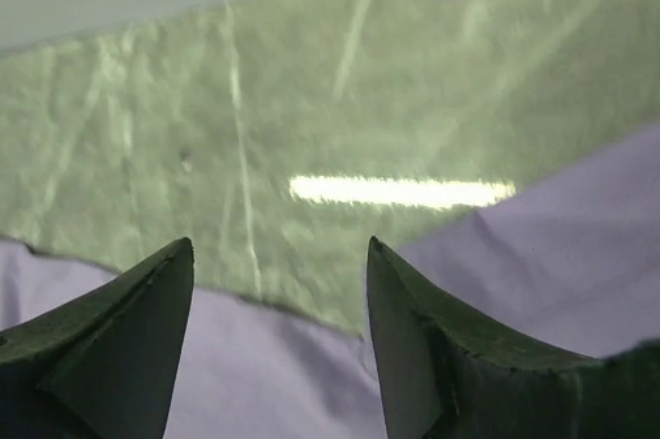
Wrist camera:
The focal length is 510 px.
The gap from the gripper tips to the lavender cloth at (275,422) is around 7in.
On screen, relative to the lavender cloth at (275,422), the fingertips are higher.
